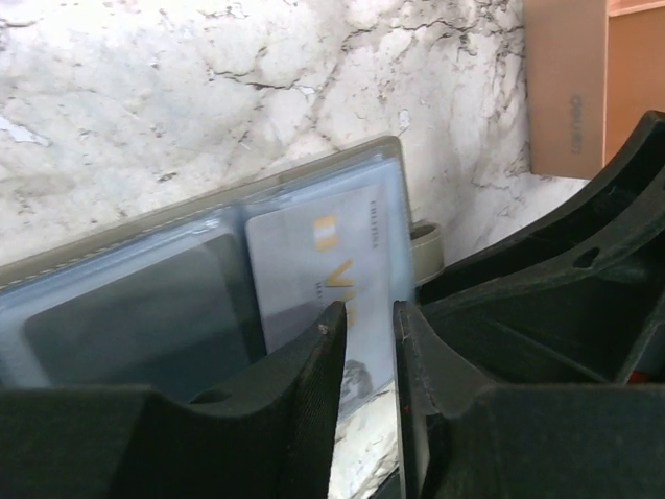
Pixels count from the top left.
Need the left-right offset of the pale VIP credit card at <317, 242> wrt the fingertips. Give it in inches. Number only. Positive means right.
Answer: -0.7
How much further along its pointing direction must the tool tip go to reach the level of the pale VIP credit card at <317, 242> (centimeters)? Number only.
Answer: 1.8
